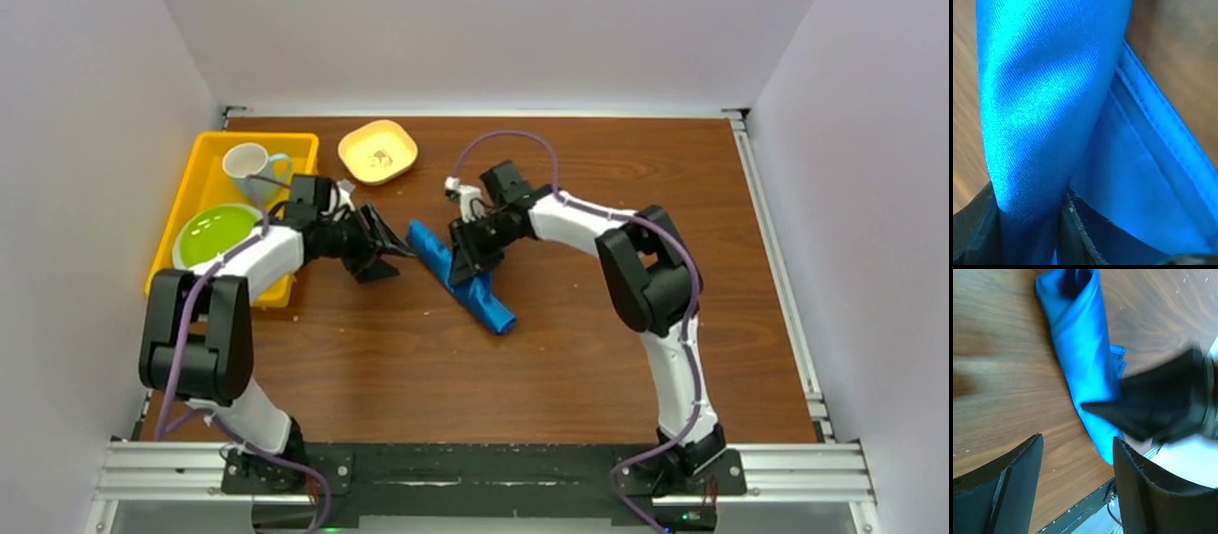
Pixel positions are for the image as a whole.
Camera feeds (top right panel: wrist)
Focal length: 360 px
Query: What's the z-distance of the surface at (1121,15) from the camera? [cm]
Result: Relative to the camera, the surface at (1121,15) sits at a depth of 10.6 cm.
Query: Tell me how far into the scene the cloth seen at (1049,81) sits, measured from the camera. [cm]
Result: The cloth seen at (1049,81) is at a depth of 10.2 cm.
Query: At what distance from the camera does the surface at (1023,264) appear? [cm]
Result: The distance between the lens and the surface at (1023,264) is 11.4 cm.
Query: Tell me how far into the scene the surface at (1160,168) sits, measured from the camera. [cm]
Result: The surface at (1160,168) lies at roughly 13.1 cm from the camera.
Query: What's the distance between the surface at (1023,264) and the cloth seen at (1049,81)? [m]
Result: The Euclidean distance from the surface at (1023,264) to the cloth seen at (1049,81) measures 0.059 m.
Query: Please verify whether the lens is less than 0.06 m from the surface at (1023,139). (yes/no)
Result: no
